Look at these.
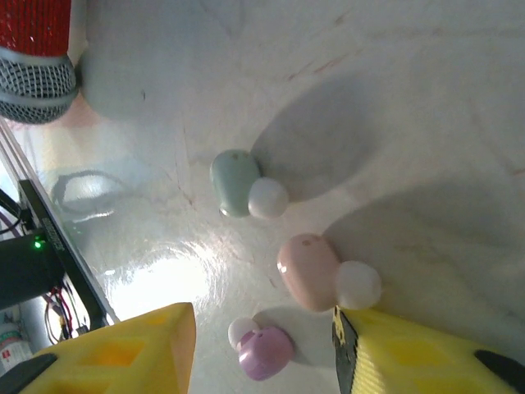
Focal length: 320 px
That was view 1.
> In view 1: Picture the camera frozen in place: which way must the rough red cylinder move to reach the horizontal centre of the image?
Right
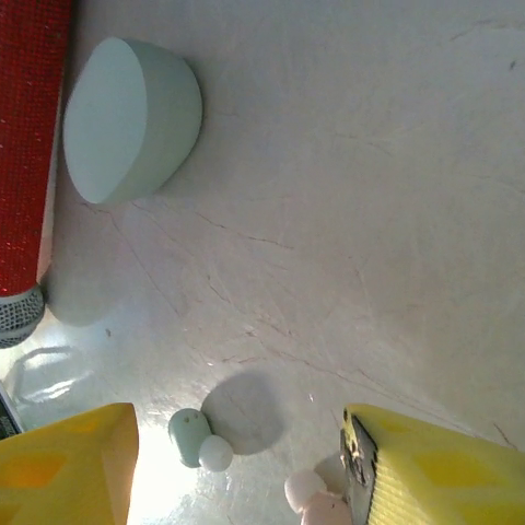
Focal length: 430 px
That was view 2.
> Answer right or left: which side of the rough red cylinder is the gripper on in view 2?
Right
